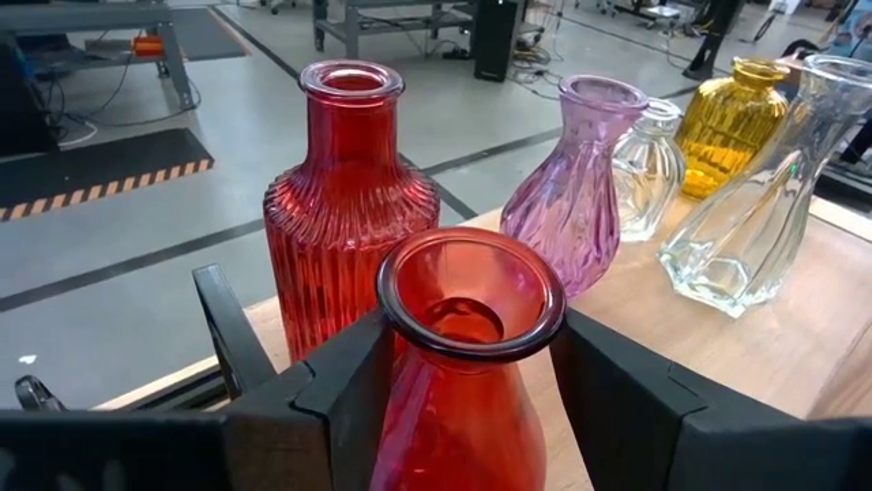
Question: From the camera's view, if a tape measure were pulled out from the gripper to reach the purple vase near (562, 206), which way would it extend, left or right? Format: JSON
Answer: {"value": "right"}

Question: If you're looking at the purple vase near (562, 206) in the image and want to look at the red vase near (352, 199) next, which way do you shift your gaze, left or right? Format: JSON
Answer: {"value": "left"}

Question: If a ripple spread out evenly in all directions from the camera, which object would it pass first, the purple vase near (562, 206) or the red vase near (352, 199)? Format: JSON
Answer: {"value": "the red vase"}

